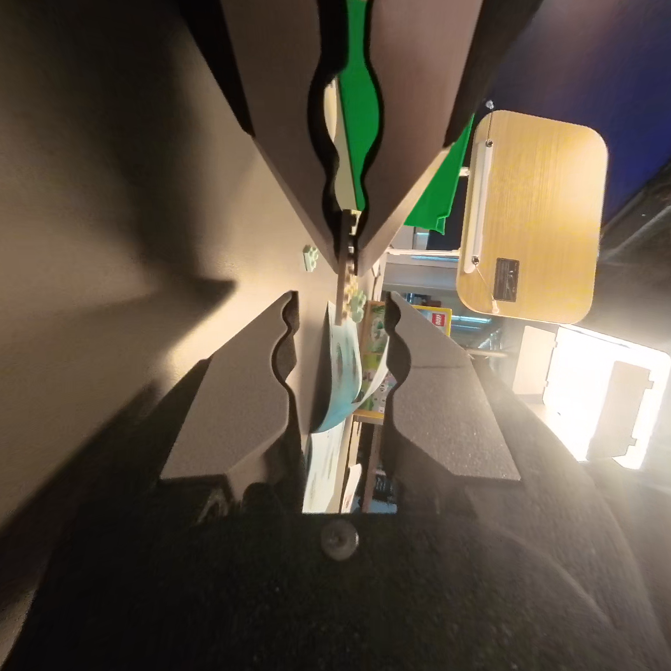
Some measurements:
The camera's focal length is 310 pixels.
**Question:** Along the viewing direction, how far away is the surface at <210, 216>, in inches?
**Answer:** About 4.4 inches

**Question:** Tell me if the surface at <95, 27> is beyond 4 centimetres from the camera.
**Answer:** Yes

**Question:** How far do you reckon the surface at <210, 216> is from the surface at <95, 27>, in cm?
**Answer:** About 5.2 centimetres

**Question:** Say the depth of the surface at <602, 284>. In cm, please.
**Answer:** About 346.2 centimetres

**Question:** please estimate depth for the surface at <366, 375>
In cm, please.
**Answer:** About 52.3 centimetres

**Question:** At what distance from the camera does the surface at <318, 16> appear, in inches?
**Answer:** About 2.9 inches

